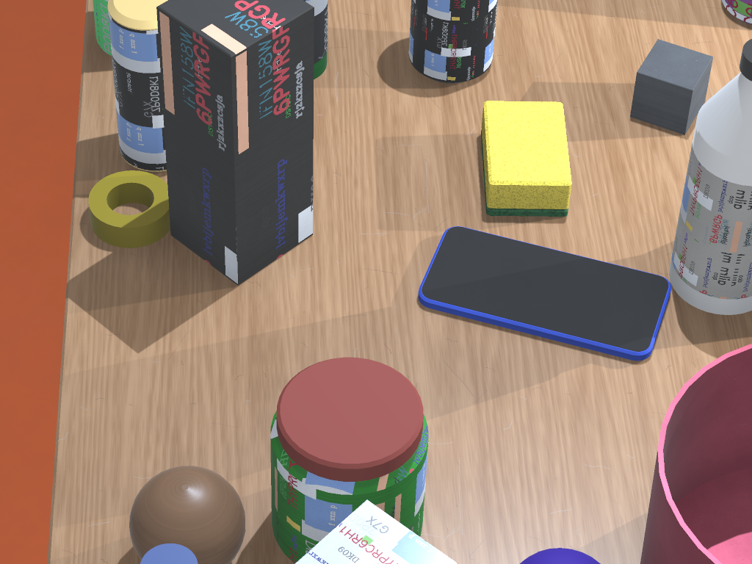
please estimate depth for the sponge at <525, 158>
[A] 0.7 ft [B] 1.3 ft [C] 2.5 ft [D] 4.6 ft
Answer:
D
From the point at <431, 27>, how far is the cube at <671, 87>?
[A] 0.6 ft [B] 1.1 ft [C] 2.2 ft
Answer:
A
What's the depth to the cube at <671, 87>?
[A] 2.5 ft [B] 4.8 ft [C] 1.4 ft [D] 9.0 ft
Answer:
B
What distance separates the phone at <546, 293> from the camera?
[A] 2.2 ft [B] 8.9 ft [C] 4.4 ft
Answer:
C
